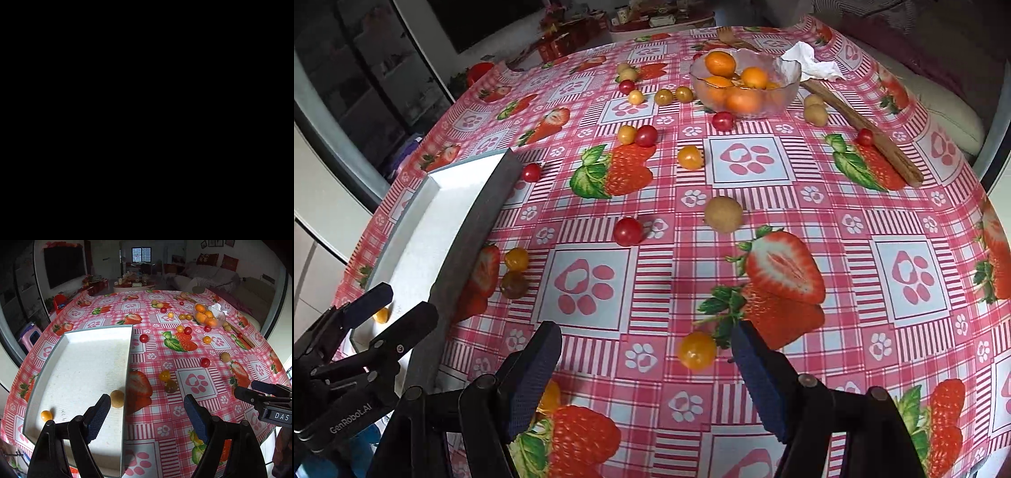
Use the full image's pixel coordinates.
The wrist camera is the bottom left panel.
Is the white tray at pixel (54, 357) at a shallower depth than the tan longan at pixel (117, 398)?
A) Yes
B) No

B

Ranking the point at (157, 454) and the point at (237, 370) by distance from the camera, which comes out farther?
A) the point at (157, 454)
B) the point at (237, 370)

B

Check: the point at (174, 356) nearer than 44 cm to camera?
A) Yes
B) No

A

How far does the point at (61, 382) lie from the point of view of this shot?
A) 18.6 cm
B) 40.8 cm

A

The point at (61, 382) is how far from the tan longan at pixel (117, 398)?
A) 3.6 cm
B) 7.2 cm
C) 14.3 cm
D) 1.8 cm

C

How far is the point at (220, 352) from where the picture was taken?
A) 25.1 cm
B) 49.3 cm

A

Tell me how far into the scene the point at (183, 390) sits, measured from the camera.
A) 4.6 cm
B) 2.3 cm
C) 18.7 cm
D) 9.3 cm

C

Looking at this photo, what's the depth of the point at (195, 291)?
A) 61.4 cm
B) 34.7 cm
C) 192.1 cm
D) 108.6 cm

D

